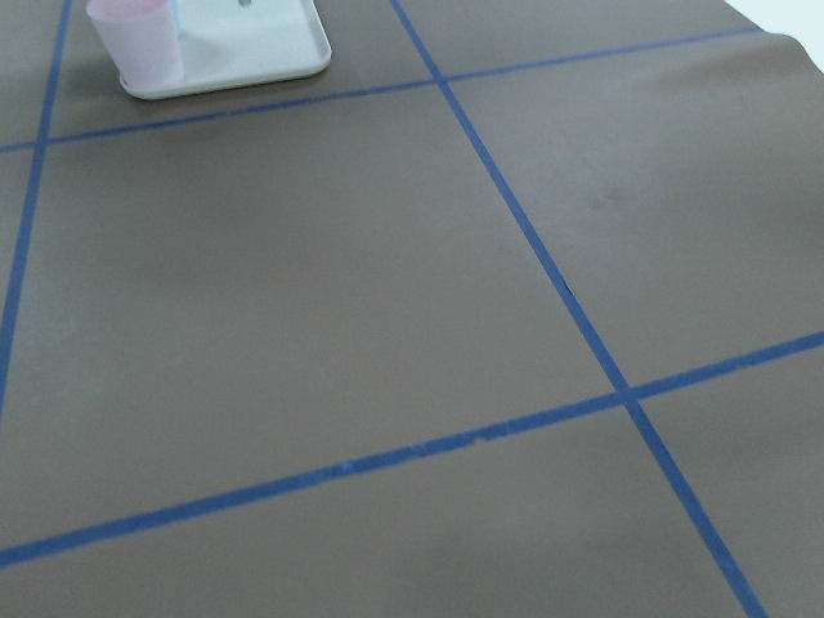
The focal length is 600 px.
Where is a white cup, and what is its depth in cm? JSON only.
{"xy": [135, 28], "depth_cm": 55.1}
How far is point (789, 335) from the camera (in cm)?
41.6
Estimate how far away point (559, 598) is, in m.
0.309
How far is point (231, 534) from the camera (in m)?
0.331
